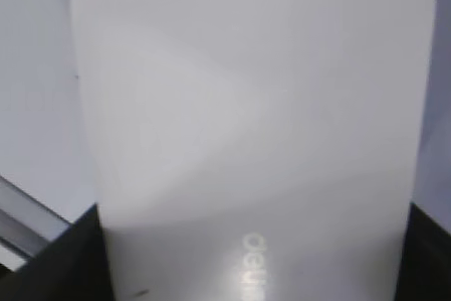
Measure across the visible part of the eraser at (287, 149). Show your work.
Physical span ≈ 6.0 cm
Edges: (90, 149), (417, 149)
Span in pixels = 417 - 90 = 327 px
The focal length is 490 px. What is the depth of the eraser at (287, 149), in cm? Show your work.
Distance from the camera = focal length · physical span / span in pixels = 490 · 6.0 / 327 = 9.0 cm
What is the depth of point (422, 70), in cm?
8.4
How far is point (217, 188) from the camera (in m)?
0.09
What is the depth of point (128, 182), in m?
0.09
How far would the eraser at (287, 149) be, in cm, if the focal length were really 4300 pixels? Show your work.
Distance from the camera = focal length · physical span / span in pixels = 4300 · 6.0 / 327 = 78.9 cm
